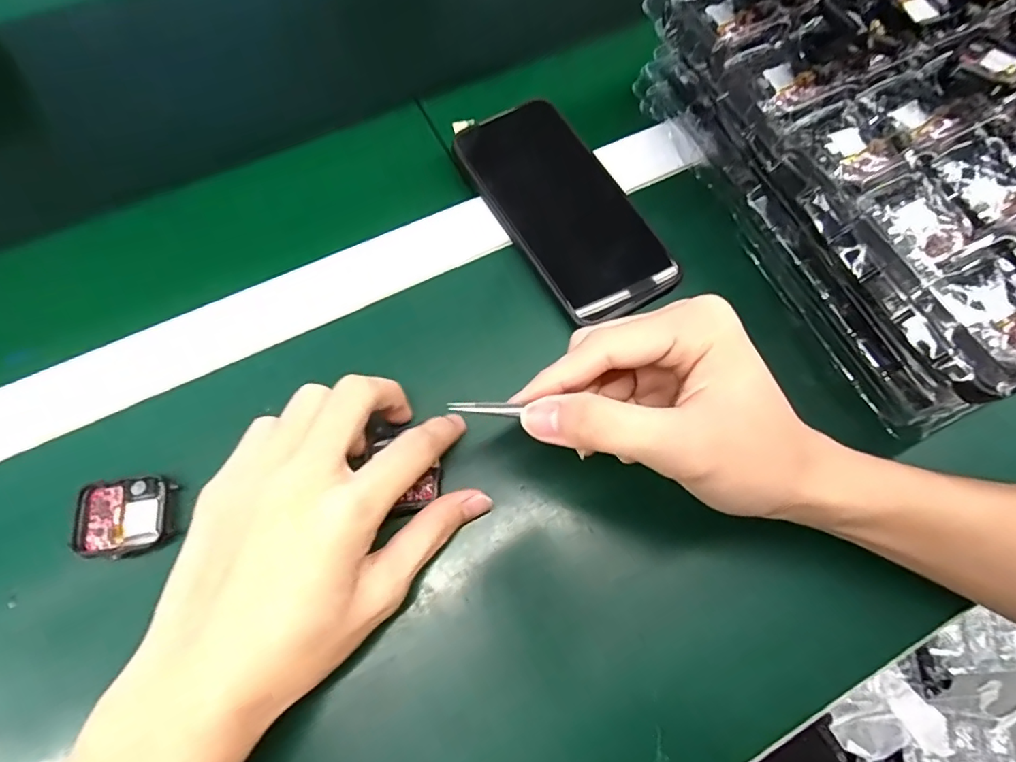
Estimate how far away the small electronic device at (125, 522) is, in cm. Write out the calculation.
Edges: (74, 518), (171, 518)
True span across the line of sight ≈ 4.8 cm
Apparent span = 171 - 74 = 97 px
Focal length ≈ 540 px
Depth = focal length · true span / apparent span = 540 · 4.8 / 97 = 26.7 cm
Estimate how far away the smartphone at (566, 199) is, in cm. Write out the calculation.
Edges: (494, 116), (637, 309)
True span across the line of sight ≈ 15.3 cm
Apparent span = √((637 - 494)² + (309 - 116)²) = 240 px
Depth = focal length · true span / apparent span = 540 · 15.3 / 240 = 34.4 cm
